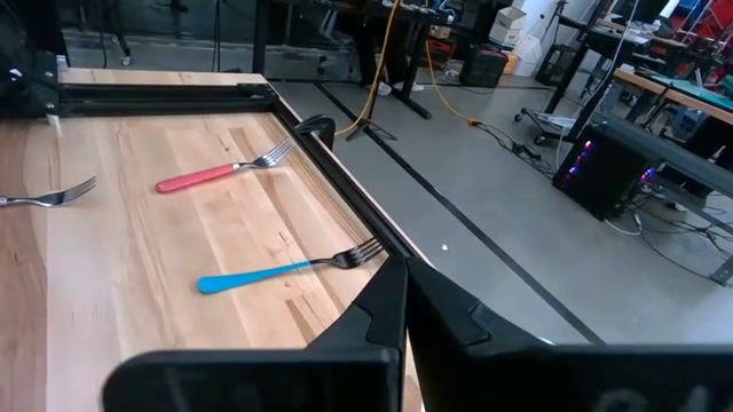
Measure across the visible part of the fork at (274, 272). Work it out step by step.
True size ≈ 20.2 cm
Opposite edges: (199, 290), (383, 248)
Size in the image = √((383 − 199)² + (290 − 248)²) = 189 px
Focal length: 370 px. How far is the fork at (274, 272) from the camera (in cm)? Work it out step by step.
Distance = focal length × true size ÷ size in the image = 370 × 20.2 ÷ 189 = 39.5 cm
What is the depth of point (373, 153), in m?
2.59
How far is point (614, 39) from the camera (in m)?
2.88
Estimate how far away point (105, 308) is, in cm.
30.9
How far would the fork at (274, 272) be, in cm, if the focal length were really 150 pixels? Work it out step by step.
Distance = focal length × true size ÷ size in the image = 150 × 20.2 ÷ 189 = 16.0 cm
